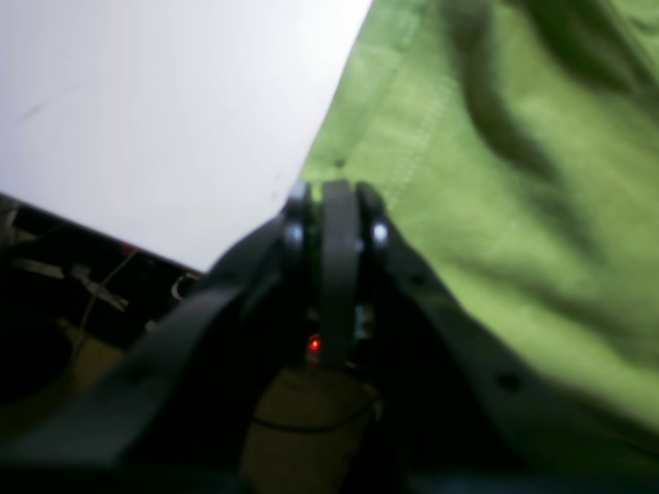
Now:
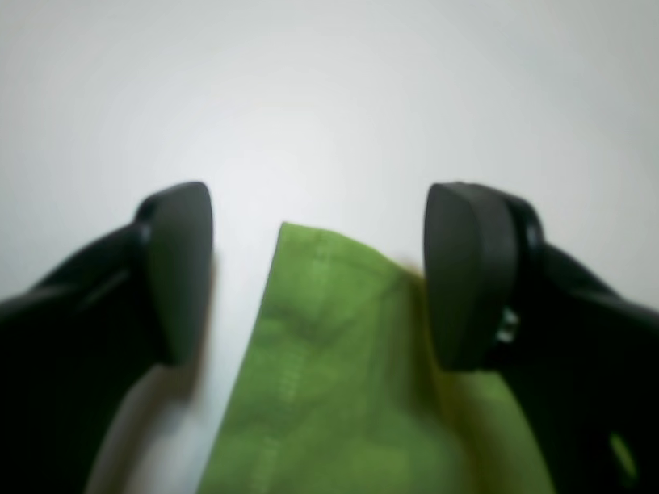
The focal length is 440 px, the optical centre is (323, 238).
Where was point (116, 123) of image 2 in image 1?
out of view
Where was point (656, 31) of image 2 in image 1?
out of view
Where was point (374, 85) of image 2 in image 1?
out of view
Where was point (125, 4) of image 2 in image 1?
out of view
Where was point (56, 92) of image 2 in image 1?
out of view
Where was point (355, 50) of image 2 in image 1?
out of view
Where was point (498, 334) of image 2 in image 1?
on the gripper
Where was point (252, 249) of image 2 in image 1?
out of view
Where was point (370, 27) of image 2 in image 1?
out of view
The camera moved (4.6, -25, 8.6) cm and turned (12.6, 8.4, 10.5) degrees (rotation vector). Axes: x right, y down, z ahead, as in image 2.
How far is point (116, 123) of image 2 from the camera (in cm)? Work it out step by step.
Same point in image 1: out of view, so can't triangulate
Depth ≈ 15.6 cm
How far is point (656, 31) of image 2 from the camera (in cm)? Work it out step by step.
Same point in image 1: out of view, so can't triangulate
Depth ≈ 19.0 cm
